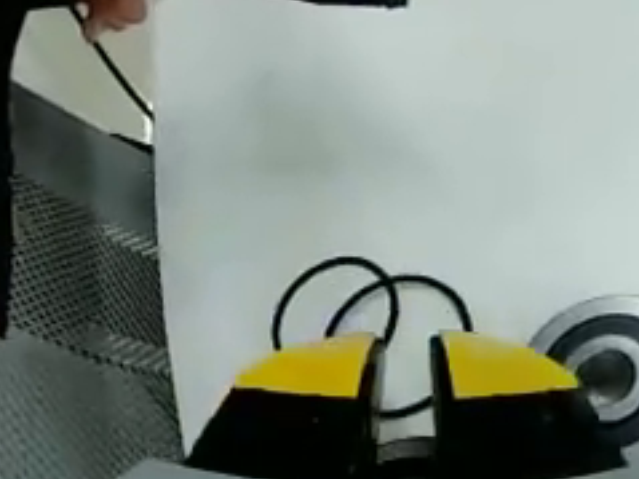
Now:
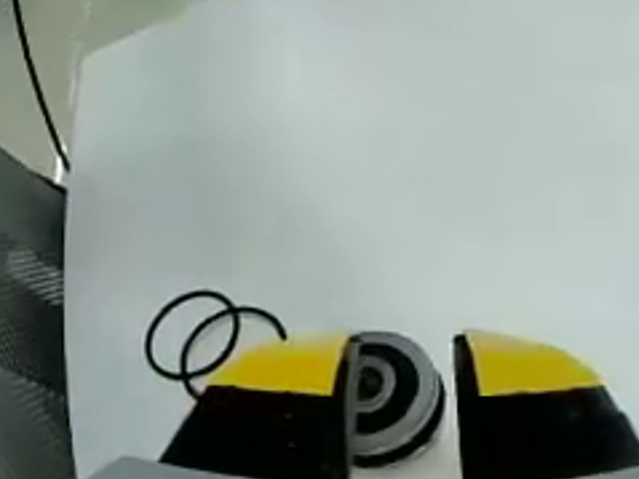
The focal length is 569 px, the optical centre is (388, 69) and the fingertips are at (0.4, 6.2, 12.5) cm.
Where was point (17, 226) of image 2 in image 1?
[95, 199]
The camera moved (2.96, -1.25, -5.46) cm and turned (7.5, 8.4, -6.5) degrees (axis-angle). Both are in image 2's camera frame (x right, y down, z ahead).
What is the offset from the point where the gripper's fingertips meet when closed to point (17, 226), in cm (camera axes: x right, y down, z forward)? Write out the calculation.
Same point in image 1: (95, 199)
Lens distortion: too large to triangulate
Estimated depth ≈ 27.1 cm
Right of the camera ≈ -21.7 cm
Down from the camera ≈ 9.1 cm
From the fingertips = (right, down, depth) - fingertips = (-21.7, 9.1, 27.1) - (0.4, 6.2, 12.5) = (-22.1, 2.9, 14.6) cm
Would closing now pinch that exact spot? no
